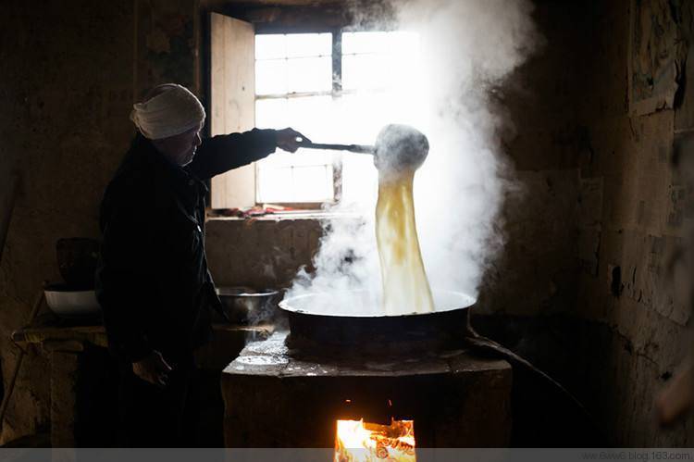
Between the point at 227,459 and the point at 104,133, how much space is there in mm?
3162

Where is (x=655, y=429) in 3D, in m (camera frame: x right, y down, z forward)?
(1.62, 1.04, 2.86)

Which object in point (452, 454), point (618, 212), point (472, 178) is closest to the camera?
point (452, 454)

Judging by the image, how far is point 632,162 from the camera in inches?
133

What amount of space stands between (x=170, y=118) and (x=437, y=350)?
6.40 ft

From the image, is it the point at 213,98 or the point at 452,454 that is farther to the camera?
the point at 213,98

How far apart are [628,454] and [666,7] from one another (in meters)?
2.49

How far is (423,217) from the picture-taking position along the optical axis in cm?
464

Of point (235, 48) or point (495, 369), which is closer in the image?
point (495, 369)

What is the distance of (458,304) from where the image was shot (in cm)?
356

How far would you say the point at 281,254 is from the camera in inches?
187

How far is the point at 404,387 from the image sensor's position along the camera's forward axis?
8.91 ft

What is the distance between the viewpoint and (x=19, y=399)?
4910 mm

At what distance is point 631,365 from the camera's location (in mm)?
3287

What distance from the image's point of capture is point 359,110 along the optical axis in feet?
16.6

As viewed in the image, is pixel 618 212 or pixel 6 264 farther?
pixel 6 264

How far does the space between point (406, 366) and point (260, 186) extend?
3017 millimetres

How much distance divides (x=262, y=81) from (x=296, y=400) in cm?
348

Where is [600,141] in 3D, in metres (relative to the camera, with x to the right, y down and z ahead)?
(1.88, -0.67, 4.04)

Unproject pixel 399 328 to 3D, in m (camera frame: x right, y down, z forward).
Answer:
(0.29, 0.53, 2.99)

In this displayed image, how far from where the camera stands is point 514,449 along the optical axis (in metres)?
3.72

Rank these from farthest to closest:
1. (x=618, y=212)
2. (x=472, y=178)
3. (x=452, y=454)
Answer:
(x=472, y=178)
(x=618, y=212)
(x=452, y=454)

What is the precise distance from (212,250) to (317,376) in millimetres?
2379
